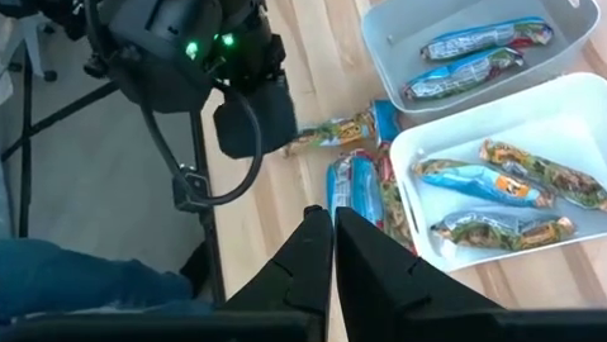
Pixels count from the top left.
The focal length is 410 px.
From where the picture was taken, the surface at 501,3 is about 0.5 metres away.
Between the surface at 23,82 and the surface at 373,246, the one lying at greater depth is the surface at 23,82.
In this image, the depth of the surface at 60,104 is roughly 2.2 metres.
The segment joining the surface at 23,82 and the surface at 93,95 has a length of 0.7 metres.
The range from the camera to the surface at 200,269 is 1.5 metres.
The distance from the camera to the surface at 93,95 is 2.1 metres.
